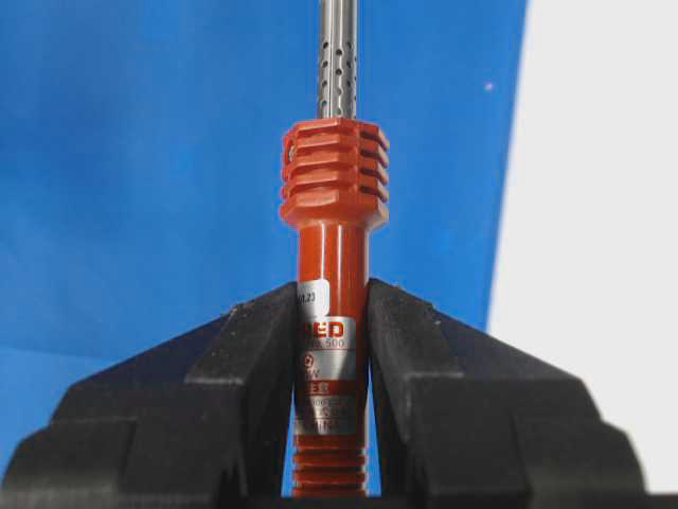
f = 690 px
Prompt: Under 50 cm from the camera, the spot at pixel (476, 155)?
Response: yes

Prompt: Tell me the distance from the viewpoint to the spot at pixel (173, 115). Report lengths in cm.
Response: about 34.5 cm

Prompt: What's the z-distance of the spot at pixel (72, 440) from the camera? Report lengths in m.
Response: about 0.074 m

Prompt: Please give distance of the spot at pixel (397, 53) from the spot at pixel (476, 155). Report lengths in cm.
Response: about 6.3 cm

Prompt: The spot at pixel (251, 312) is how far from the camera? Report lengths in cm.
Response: about 12.5 cm

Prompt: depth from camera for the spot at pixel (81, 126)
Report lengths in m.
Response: about 0.347 m

